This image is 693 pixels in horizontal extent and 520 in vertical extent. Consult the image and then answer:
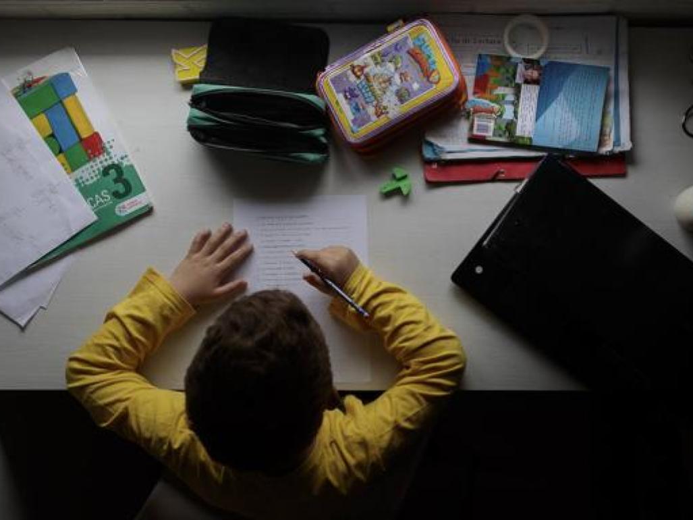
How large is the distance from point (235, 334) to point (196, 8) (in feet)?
1.86

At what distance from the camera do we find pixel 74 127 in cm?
99

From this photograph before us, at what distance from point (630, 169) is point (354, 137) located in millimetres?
419

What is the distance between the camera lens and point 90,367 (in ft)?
2.90

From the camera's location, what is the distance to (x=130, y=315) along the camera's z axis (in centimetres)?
90

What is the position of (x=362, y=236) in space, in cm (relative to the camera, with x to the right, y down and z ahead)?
(2, -3, 97)

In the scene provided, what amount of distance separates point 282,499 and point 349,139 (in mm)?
507

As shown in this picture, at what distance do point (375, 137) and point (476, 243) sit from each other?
0.22 m

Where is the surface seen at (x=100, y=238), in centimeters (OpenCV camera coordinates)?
(-38, -3, 97)

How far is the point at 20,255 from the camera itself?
0.96 m

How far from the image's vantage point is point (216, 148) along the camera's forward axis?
0.98m

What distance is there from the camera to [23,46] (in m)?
1.01

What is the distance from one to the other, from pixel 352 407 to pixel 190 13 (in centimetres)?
66

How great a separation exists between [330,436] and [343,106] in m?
0.47

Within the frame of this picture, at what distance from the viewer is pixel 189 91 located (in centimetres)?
100

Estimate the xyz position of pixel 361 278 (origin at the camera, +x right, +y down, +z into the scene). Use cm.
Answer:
(2, 3, 92)

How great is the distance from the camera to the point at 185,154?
0.99 meters

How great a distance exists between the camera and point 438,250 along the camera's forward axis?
0.97 m
